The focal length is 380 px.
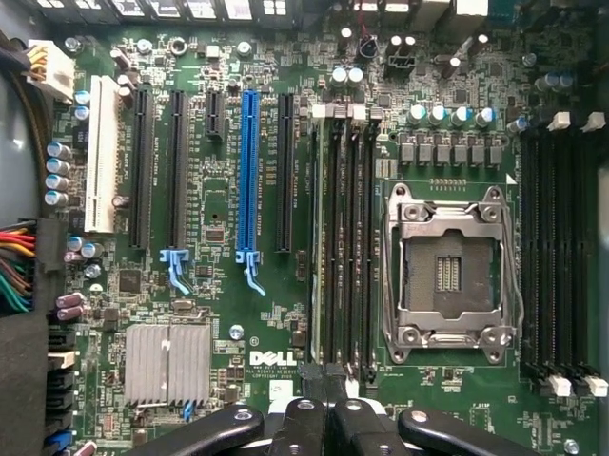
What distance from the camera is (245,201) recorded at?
208 mm

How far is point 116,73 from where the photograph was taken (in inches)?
8.60

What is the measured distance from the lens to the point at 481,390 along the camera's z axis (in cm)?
21.8

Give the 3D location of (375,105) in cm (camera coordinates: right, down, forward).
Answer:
(4.3, -7.6, 22.3)

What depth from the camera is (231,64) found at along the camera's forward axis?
0.729 ft

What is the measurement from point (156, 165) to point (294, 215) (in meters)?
0.086

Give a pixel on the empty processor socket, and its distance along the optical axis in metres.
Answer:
[448,270], 0.219 metres

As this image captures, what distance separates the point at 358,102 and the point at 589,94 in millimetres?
143

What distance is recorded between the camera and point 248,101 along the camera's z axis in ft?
0.700

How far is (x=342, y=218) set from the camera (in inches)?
8.58

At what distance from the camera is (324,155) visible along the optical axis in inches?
8.58

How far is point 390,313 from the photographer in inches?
8.48

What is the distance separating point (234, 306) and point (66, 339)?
0.094 m

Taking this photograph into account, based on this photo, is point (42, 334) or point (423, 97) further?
point (423, 97)

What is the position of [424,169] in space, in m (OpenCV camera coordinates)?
(0.072, -0.037, 0.222)

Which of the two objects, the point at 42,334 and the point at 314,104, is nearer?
the point at 42,334

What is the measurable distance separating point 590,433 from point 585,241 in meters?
0.114
